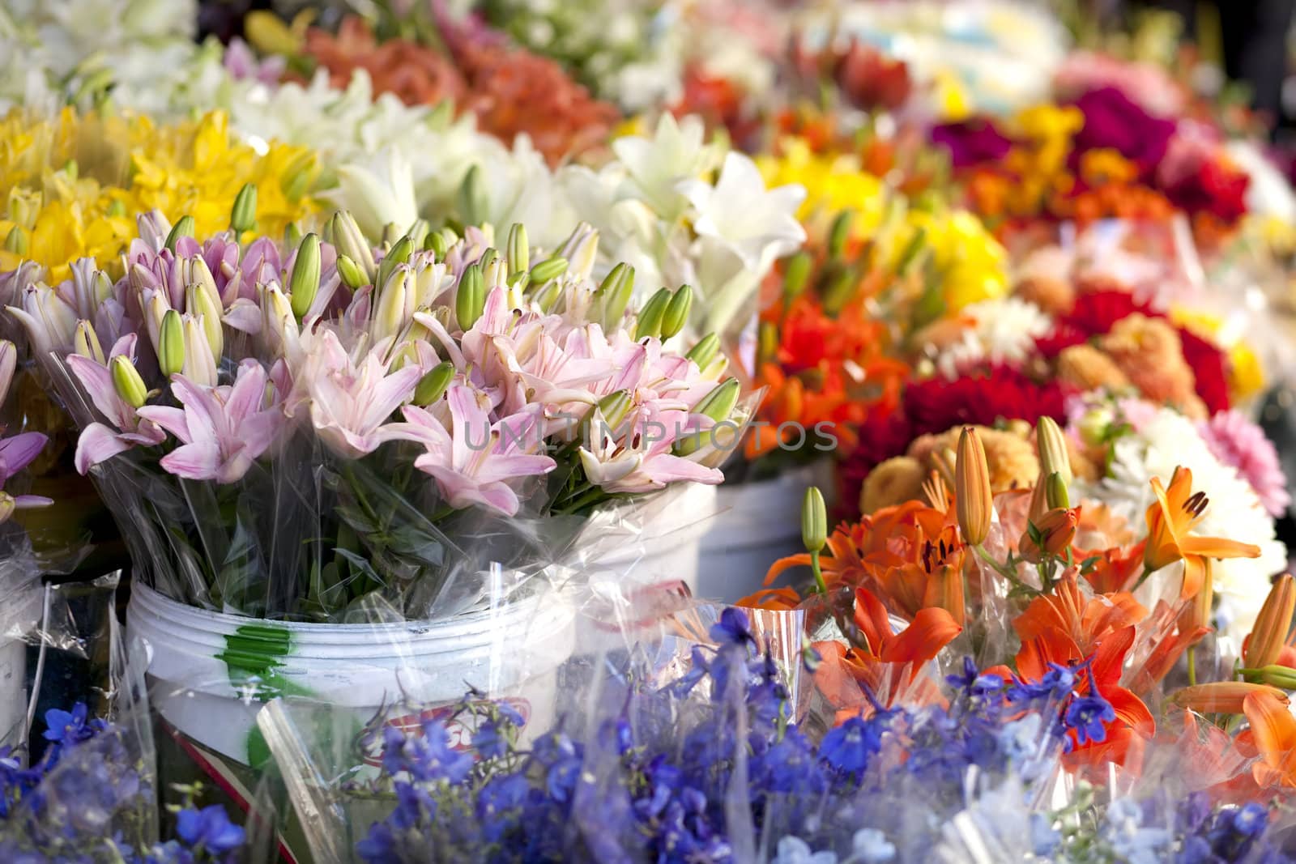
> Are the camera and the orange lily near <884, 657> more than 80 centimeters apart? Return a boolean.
True
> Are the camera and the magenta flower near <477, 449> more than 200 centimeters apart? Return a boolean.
False
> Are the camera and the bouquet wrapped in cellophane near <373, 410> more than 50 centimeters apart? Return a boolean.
True
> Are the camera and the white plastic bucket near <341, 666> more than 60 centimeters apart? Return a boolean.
True
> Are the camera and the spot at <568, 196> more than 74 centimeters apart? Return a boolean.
True
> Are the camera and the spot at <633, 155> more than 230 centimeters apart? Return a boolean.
False
